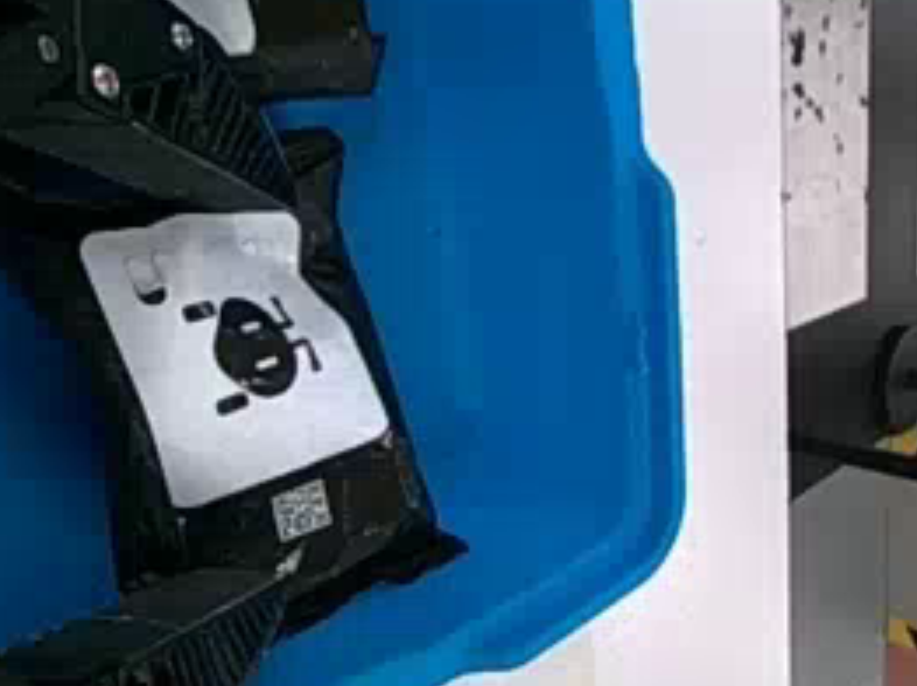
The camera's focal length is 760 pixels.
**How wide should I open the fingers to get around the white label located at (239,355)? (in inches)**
1.9

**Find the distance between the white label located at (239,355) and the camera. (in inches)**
6.8

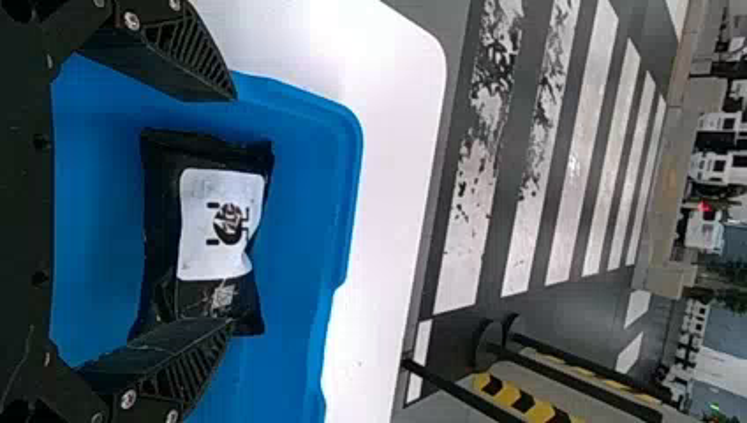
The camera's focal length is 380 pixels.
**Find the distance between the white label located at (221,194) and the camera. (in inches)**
9.3

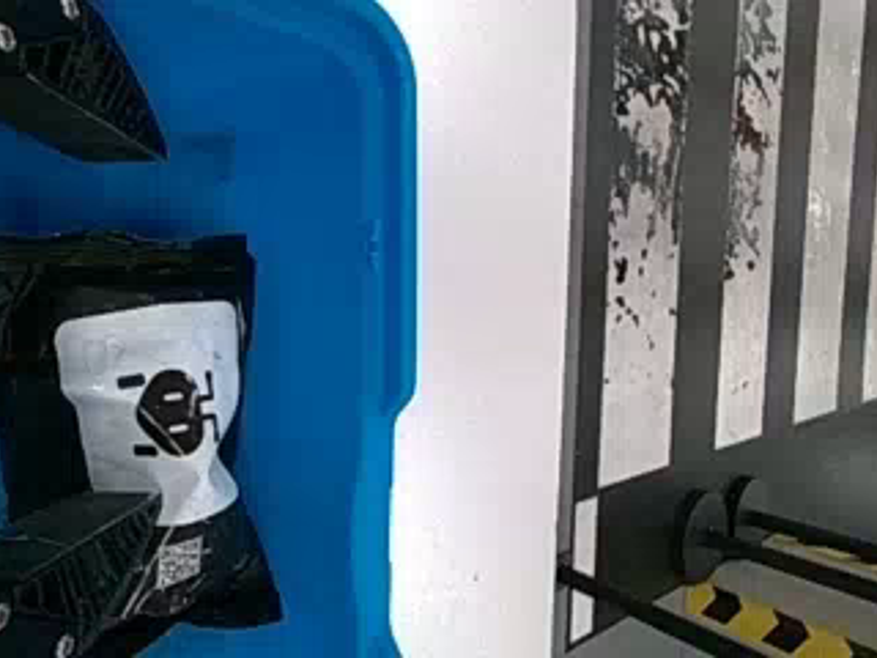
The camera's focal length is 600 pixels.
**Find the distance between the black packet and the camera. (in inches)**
6.9

